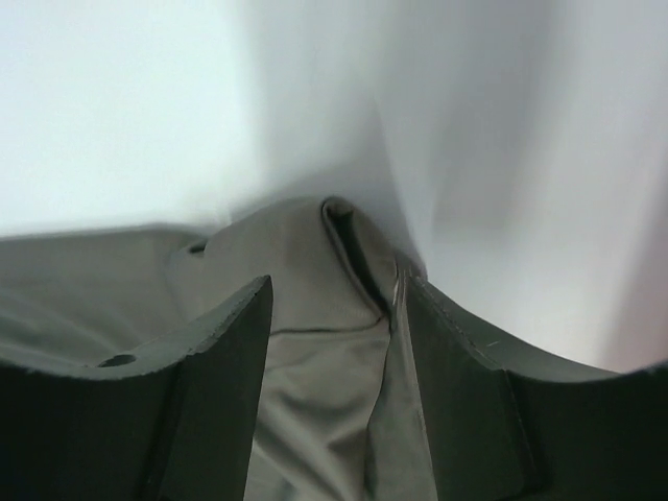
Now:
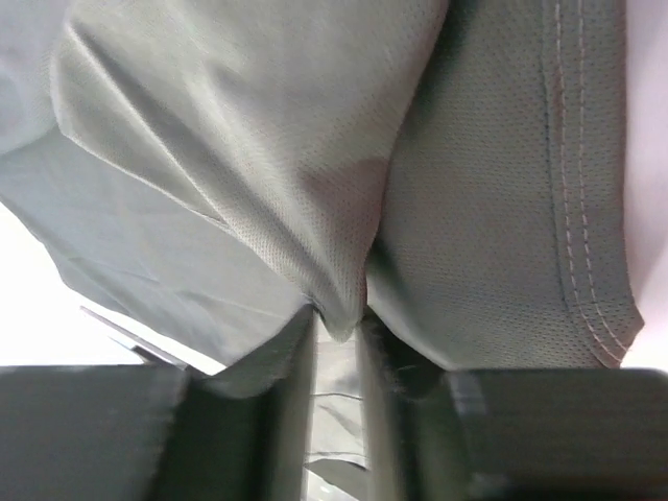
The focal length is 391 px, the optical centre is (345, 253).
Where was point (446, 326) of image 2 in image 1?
out of view
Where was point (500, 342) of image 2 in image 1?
out of view
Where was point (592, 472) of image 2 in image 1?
on the gripper
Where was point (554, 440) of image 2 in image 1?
on the gripper
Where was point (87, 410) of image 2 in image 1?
on the gripper
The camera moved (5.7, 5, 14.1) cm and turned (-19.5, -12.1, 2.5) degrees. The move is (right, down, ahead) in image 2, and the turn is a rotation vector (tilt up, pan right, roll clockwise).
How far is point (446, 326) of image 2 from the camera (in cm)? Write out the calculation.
Match in image 1: out of view, so can't triangulate
Estimated depth ≈ 11.9 cm
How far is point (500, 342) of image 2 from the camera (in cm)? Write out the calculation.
Match in image 1: out of view, so can't triangulate
Estimated depth ≈ 11.0 cm
